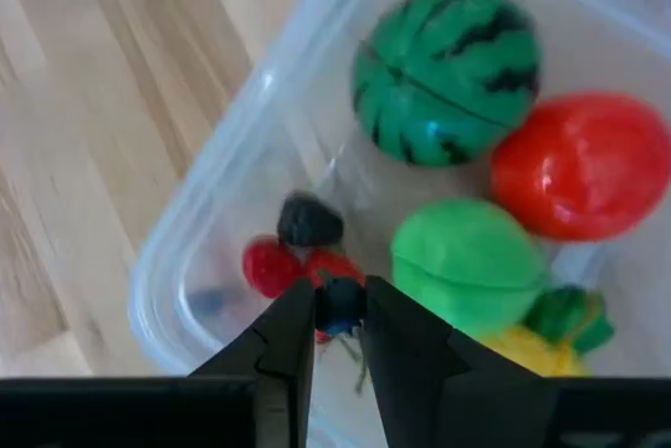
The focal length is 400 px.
To crop this photo so the striped watermelon ball is cut out but the black berry at <310, 222> stays in, which side should be trimmed: left or right?
right

If this photo were rotated 90 degrees counterclockwise, would the small red berry at <273, 269> be above or below the striped watermelon ball?
below

In OpenGL-style texture coordinates with v = 0 at the bottom of the image, which has the greater v, the striped watermelon ball or the small red berry at <273, 269>?
the striped watermelon ball

